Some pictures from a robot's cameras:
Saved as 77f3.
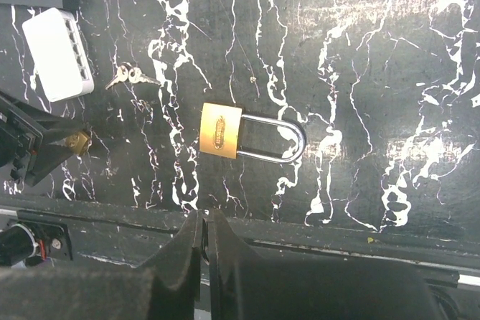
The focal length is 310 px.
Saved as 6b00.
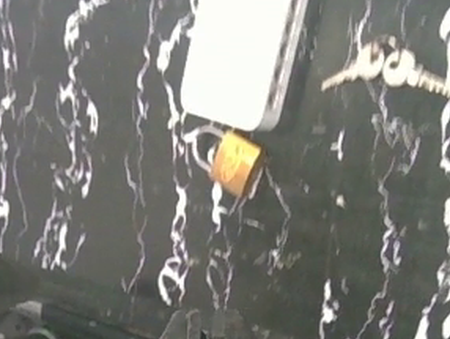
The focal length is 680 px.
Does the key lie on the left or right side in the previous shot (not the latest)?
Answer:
Left.
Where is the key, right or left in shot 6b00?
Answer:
Right.
